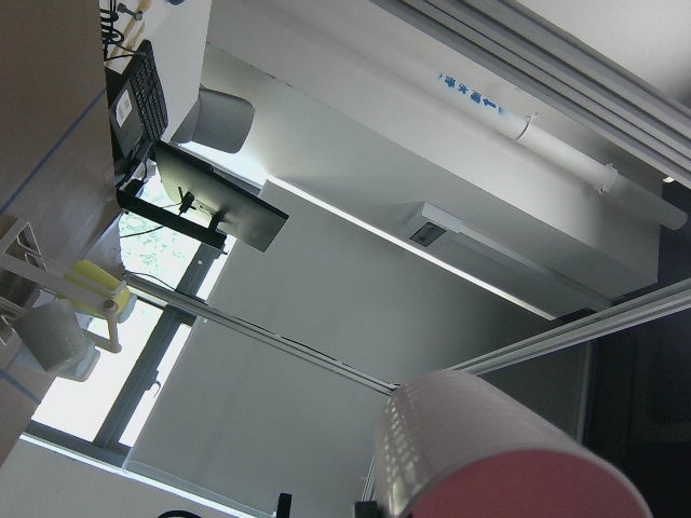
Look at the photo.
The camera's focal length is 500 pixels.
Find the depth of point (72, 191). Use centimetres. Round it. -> about 84 centimetres
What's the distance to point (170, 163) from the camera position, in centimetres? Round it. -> about 110 centimetres
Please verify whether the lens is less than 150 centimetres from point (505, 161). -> nope
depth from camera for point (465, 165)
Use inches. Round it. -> about 100 inches
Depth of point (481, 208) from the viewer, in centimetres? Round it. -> about 267 centimetres
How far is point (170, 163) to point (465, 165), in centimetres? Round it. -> about 177 centimetres
